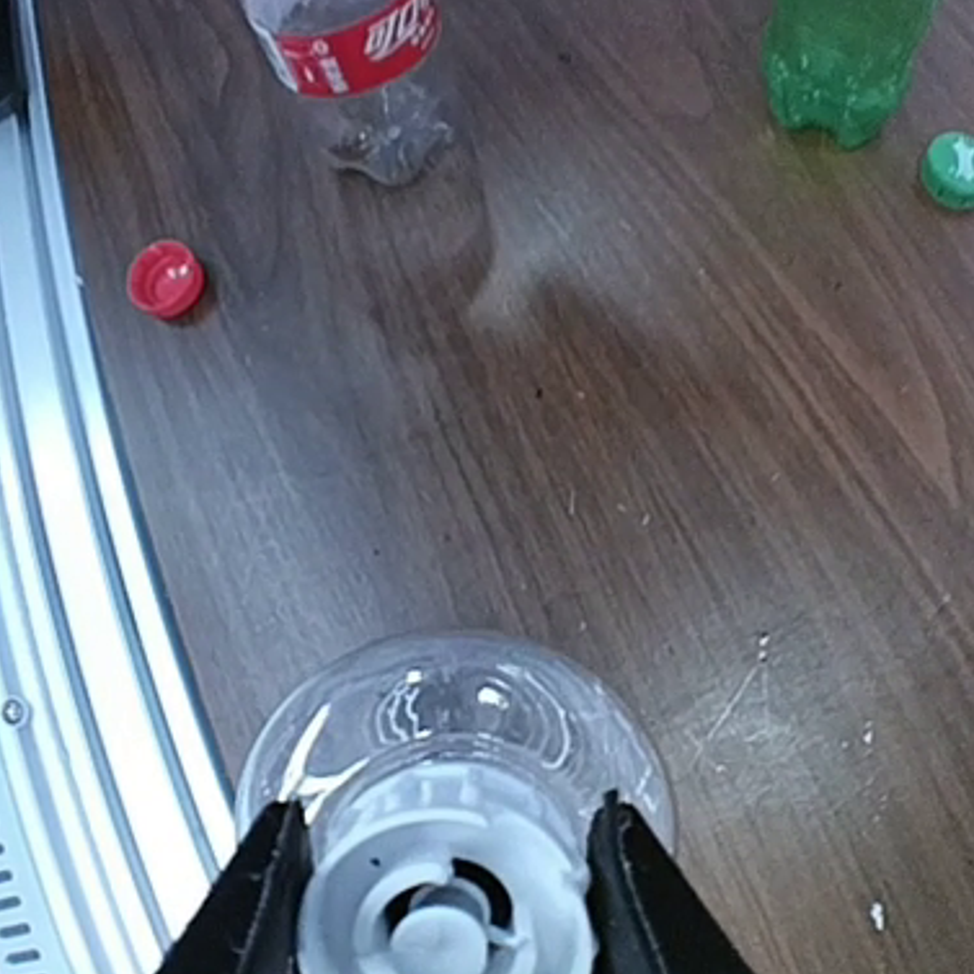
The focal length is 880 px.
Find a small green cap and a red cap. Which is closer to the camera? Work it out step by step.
Small green cap: at (957, 169), depth ≈ 29.1 cm
Red cap: at (166, 277), depth ≈ 34.5 cm
Comparison: 29.1 < 34.5
Closer: small green cap
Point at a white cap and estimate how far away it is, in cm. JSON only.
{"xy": [448, 892], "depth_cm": 7.7}
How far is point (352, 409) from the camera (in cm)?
31.8
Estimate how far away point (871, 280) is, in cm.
29.6
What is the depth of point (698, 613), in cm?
26.9
